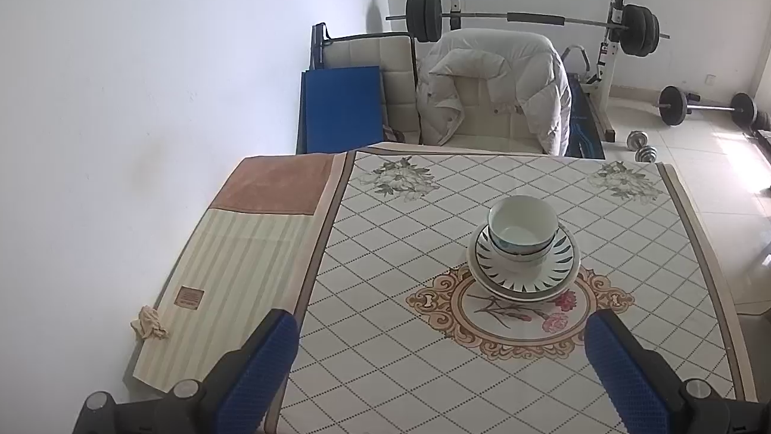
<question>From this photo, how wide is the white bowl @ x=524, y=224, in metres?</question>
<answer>Approx. 0.111m</answer>
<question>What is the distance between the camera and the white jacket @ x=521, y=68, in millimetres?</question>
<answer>Approx. 1223mm</answer>
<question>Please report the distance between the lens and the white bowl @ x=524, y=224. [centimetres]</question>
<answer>Approx. 59.3cm</answer>
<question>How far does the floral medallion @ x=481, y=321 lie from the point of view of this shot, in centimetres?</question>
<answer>Approx. 58.6cm</answer>
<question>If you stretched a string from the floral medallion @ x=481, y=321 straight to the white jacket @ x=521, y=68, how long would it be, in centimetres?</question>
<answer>Approx. 96.1cm</answer>
